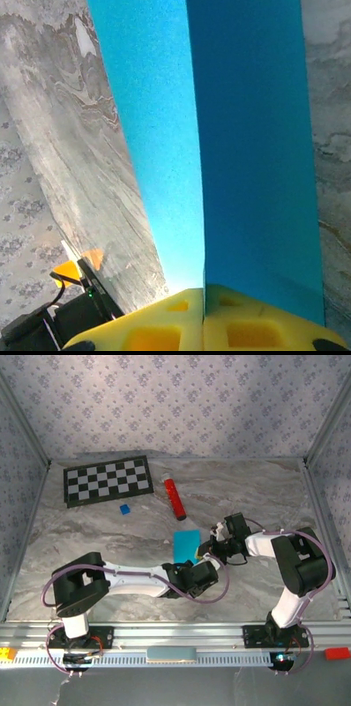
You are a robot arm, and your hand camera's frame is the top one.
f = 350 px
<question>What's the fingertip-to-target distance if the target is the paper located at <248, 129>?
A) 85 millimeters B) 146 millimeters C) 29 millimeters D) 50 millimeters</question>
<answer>D</answer>
